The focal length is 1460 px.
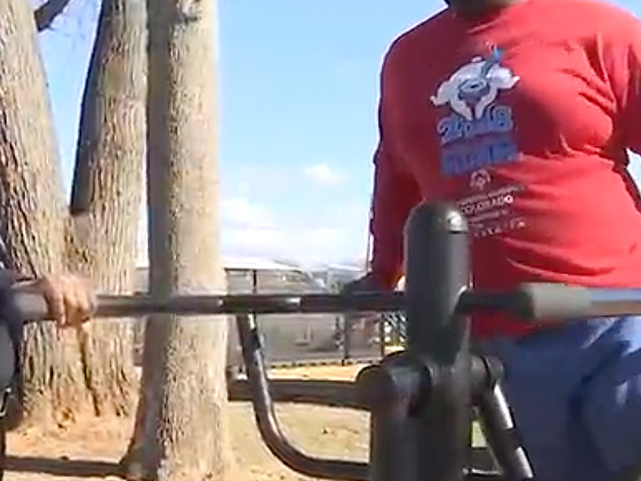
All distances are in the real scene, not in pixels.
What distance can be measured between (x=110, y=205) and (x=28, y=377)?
3.30 ft

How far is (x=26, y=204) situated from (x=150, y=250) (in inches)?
58.1

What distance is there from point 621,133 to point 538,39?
15cm

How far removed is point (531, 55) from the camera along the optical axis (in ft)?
5.50

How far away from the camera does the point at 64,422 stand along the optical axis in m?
7.24

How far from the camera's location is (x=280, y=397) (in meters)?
1.60

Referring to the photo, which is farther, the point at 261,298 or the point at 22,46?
the point at 22,46

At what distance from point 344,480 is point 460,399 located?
1.07 feet

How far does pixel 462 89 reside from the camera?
1.71 m

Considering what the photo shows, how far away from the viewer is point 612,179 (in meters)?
1.71

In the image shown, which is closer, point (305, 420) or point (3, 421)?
point (3, 421)

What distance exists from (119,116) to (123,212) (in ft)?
1.89

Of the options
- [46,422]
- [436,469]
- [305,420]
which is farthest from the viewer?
[46,422]

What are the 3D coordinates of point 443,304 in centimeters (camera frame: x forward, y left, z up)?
(115, -10, -5)

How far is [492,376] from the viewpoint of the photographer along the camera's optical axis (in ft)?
4.20

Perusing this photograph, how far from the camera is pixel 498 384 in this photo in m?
1.31

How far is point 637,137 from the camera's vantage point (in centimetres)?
171

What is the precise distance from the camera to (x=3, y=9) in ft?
21.7

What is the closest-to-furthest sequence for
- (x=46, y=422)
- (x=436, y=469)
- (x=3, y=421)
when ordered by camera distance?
(x=436, y=469) → (x=3, y=421) → (x=46, y=422)

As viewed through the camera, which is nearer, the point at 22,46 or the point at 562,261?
the point at 562,261

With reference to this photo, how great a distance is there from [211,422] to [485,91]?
4269 millimetres

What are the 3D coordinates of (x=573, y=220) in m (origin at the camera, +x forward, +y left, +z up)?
(1.67, -0.29, 0.02)

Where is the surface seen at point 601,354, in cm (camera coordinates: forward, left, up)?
(166, -32, -13)
